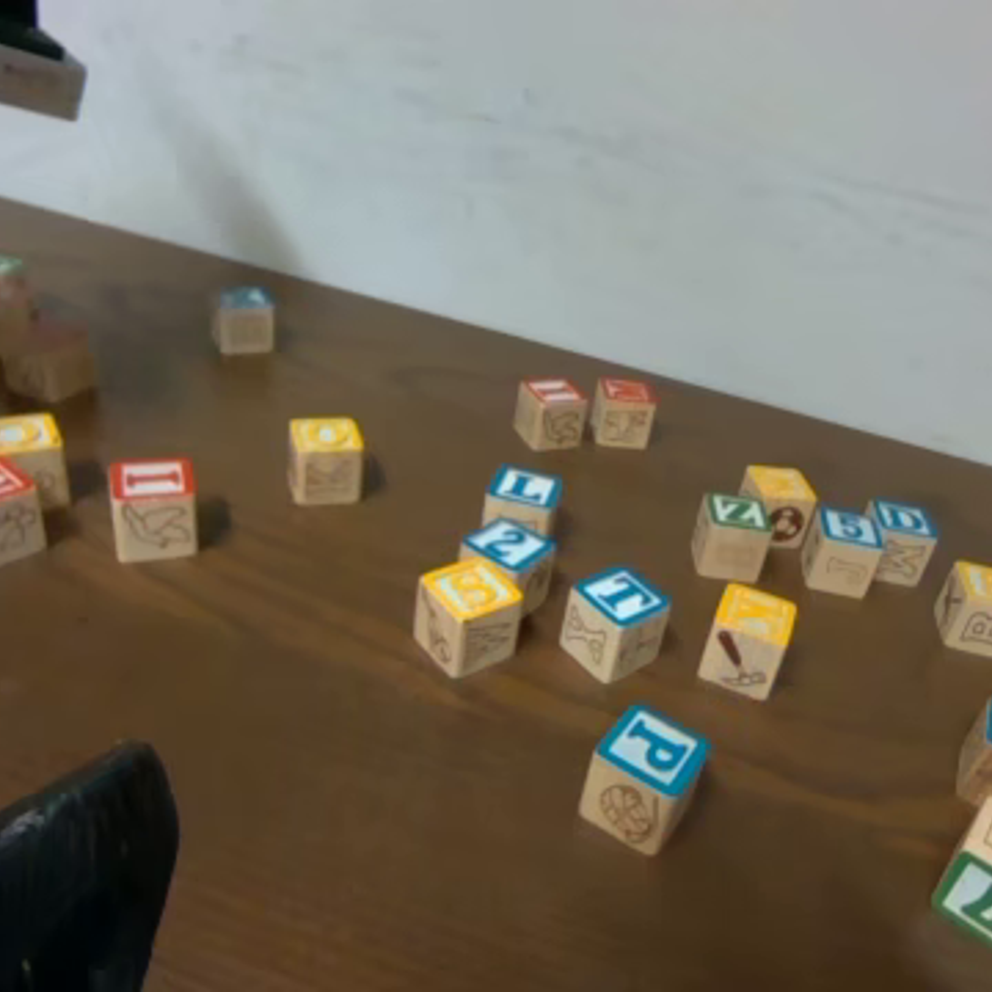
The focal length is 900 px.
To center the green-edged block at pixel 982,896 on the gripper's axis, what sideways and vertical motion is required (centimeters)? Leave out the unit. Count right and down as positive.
[11.9, 16.5]

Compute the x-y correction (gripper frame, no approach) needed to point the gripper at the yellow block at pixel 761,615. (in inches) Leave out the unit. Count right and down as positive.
[2.4, 4.9]

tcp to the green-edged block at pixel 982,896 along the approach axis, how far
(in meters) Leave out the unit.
0.134

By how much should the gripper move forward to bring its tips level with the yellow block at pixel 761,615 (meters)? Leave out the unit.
0.237

